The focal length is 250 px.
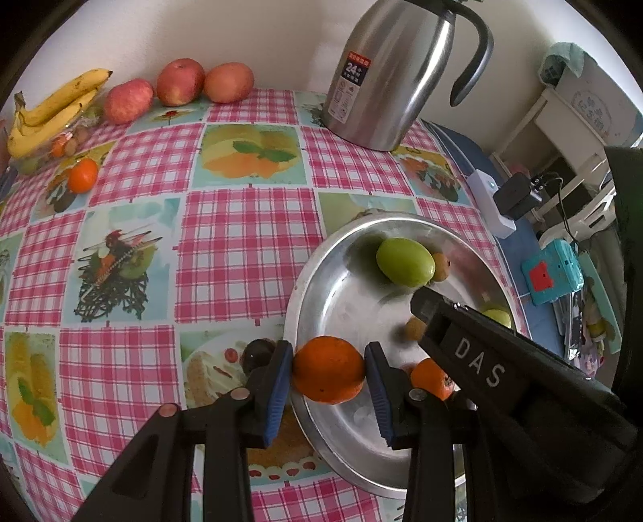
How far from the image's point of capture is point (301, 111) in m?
0.288

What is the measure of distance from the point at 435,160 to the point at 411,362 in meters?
0.305

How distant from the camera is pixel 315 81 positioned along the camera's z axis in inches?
12.13

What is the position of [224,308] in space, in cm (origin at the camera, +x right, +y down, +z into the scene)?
(-7.0, 1.8, 16.1)

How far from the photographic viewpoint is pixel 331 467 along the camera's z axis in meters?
0.110

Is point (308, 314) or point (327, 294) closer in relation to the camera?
point (308, 314)

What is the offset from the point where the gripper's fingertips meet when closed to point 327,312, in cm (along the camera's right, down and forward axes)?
(0.1, -1.3, 4.7)

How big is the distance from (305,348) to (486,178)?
1.272ft

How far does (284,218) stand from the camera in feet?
0.668

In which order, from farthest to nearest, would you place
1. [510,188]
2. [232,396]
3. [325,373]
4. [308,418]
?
[510,188] → [308,418] → [325,373] → [232,396]

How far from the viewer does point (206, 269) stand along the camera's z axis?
0.168 meters

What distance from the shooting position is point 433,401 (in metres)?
0.066

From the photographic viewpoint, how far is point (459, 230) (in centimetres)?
26.7

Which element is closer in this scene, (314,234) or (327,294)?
(327,294)

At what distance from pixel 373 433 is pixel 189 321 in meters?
0.152

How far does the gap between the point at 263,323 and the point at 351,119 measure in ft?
0.833

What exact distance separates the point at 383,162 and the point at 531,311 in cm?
29.1

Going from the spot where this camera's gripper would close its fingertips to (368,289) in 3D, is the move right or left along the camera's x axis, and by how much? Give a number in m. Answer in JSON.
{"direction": "right", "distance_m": 0.034}

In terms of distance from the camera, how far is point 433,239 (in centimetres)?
21.4

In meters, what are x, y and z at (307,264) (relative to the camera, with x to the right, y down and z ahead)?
(-0.012, -0.012, 0.156)

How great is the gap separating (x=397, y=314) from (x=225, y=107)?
33.6 centimetres

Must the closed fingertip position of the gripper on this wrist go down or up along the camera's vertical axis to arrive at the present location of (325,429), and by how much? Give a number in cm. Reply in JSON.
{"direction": "down", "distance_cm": 5.1}

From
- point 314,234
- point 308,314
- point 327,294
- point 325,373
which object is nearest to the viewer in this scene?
point 325,373

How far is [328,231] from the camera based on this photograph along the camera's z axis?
210 mm

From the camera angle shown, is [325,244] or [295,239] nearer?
[325,244]

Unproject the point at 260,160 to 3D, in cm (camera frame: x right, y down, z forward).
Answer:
(-6.7, -12.4, 22.2)

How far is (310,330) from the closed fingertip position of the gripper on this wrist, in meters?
0.031
